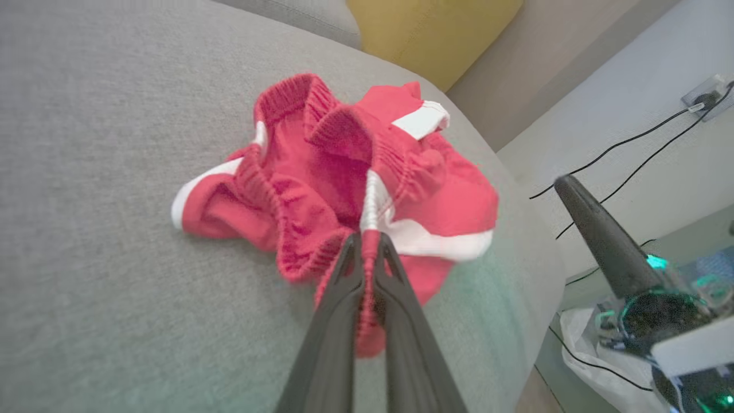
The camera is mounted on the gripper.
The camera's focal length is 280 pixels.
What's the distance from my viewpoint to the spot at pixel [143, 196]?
About 12.3 cm.
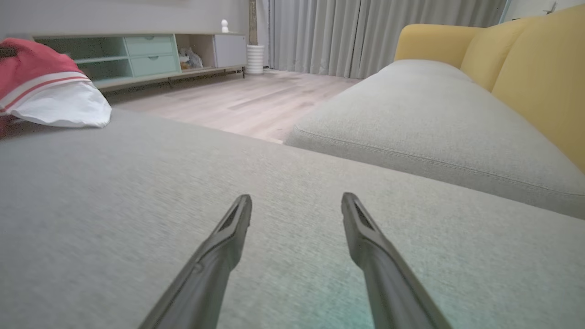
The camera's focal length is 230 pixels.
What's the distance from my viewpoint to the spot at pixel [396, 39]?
About 281.9 cm.
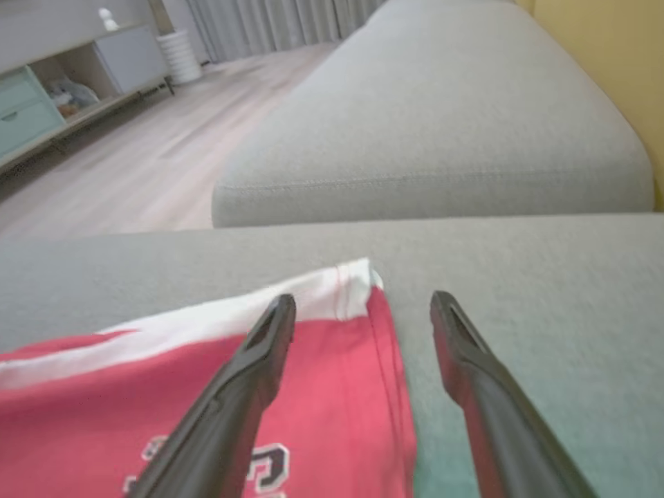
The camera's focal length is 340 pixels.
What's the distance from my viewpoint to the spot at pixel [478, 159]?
About 36.3 cm.
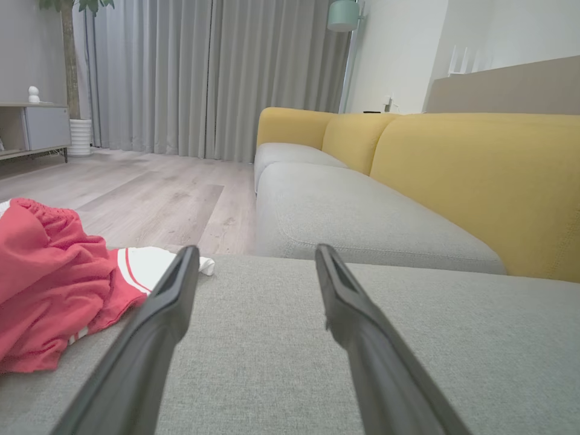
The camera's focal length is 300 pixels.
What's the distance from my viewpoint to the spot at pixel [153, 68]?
About 324.0 cm.
